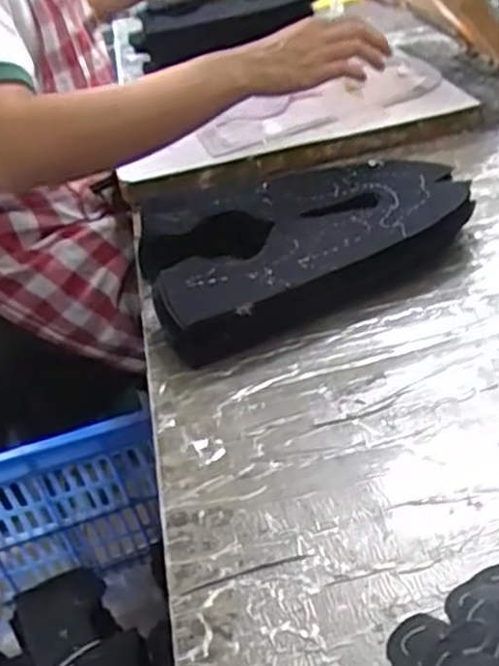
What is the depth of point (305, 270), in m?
0.684
